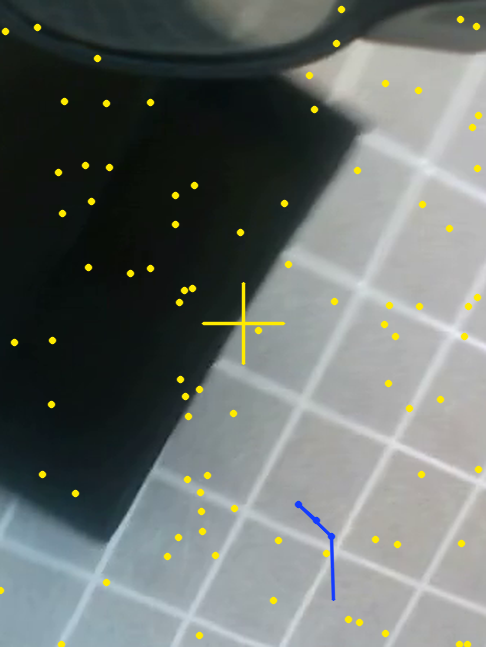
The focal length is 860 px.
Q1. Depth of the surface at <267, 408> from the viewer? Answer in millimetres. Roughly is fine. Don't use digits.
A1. Three hundred twenty millimetres

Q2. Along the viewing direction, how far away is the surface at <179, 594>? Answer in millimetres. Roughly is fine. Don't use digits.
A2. Three hundred thirty-nine millimetres

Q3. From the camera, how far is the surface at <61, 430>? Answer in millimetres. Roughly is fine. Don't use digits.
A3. Three hundred two millimetres

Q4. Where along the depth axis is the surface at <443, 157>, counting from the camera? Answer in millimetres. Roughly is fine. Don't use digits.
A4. Three hundred millimetres

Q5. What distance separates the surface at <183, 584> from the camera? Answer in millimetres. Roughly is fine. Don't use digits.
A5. Three hundred thirty-eight millimetres

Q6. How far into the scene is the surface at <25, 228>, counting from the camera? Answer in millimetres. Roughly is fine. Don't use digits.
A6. Two hundred sixty-three millimetres

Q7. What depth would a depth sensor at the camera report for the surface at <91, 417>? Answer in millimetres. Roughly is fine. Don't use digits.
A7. Three hundred millimetres

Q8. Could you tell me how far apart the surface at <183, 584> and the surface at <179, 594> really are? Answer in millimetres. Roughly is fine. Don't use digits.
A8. Five millimetres

